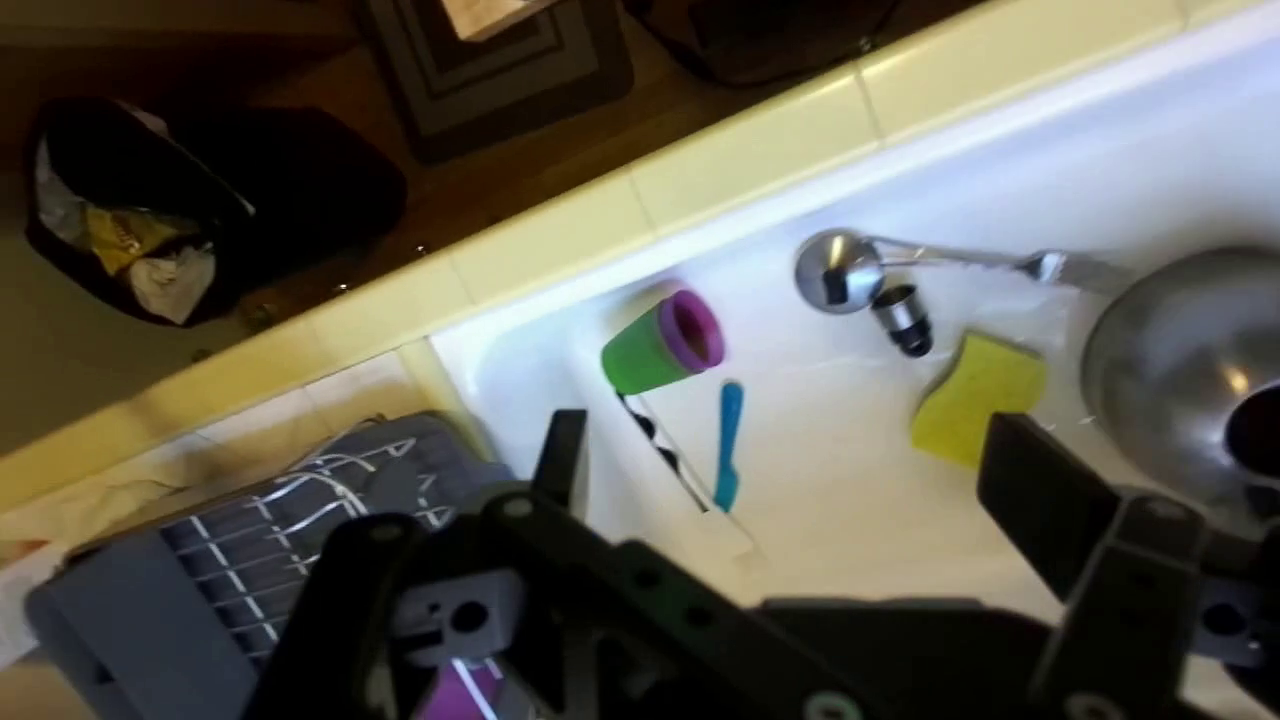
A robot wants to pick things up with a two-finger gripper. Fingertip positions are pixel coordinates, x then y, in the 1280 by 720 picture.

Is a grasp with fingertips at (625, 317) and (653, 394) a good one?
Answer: Yes

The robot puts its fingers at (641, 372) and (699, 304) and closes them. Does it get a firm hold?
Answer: No

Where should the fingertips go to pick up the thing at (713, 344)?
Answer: [[633, 307], [675, 390]]

